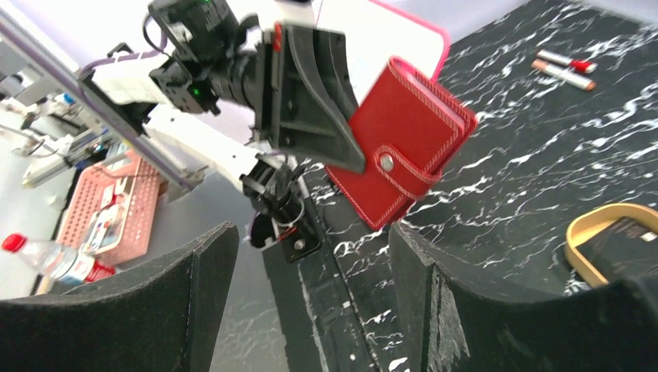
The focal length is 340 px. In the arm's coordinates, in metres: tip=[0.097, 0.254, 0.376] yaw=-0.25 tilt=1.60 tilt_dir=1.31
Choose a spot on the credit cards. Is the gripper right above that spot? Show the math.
Credit cards: pixel (621, 248)
Going straight down, the gripper lands: below the image
Offset right in the image ~ 0.245 m
Offset up in the image ~ 0.121 m
Image right, in the arm's axes = (cos(yaw), sin(yaw)) = (cos(-0.25), sin(-0.25)) = (0.969, -0.247)
Image up, in the arm's axes = (-sin(yaw), cos(yaw)) = (0.247, 0.969)
Move = offset right * image right + offset up * image up = 0.245 * (0.969, -0.247) + 0.121 * (0.247, 0.969) = (0.267, 0.057) m
Goal = tip + move = (0.097, 0.254) + (0.267, 0.057) = (0.364, 0.311) m
Length of the move = sqrt(0.267**2 + 0.057**2) = 0.273 m
Lined up (within 0.02 m)? 0.273 >= 0.02, so no
